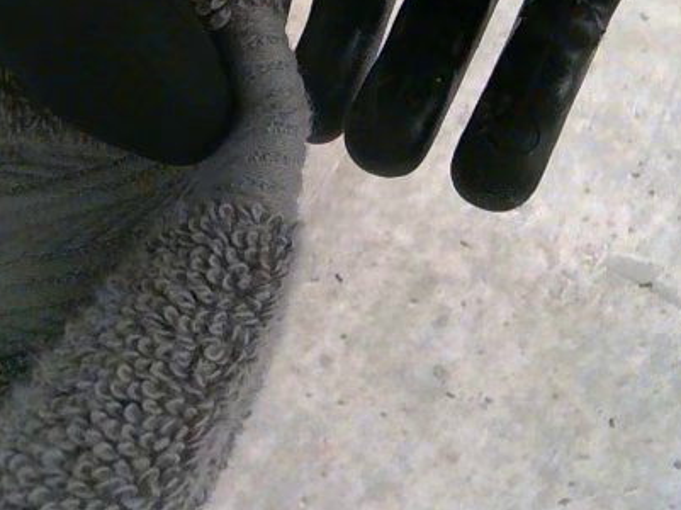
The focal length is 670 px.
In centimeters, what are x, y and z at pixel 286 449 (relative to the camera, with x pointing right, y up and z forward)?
(-5.1, -17.7, 63.0)

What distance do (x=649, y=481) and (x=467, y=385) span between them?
157mm

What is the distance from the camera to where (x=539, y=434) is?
23.42 inches

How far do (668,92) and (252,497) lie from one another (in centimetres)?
53.7

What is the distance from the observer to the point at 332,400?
0.632 meters

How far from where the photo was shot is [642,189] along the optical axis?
0.621 metres

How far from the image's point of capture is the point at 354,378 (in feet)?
2.075

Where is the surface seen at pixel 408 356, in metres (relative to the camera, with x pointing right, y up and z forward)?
(0.061, -0.091, 0.627)

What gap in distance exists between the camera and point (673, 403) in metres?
0.581

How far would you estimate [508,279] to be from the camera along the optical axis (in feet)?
2.053

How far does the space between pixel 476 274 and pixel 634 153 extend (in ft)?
0.600

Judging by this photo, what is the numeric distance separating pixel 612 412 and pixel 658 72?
0.316 metres

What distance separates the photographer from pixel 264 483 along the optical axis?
2.057 ft

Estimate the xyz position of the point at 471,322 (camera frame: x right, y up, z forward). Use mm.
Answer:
(117, -59, 624)

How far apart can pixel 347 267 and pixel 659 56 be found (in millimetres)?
359

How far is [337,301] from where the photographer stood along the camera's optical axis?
2.131ft

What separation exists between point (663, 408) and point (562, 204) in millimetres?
189

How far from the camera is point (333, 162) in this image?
26.76 inches
